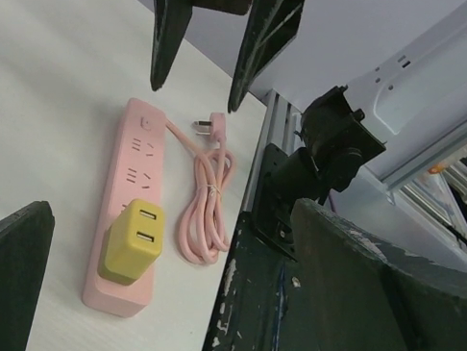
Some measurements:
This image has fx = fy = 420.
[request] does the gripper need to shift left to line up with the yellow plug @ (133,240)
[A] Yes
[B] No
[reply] [A]
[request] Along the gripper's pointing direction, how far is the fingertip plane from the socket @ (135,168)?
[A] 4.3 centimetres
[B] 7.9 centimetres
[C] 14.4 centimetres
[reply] [C]
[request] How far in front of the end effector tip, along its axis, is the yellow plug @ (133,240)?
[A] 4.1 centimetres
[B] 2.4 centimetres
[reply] [A]
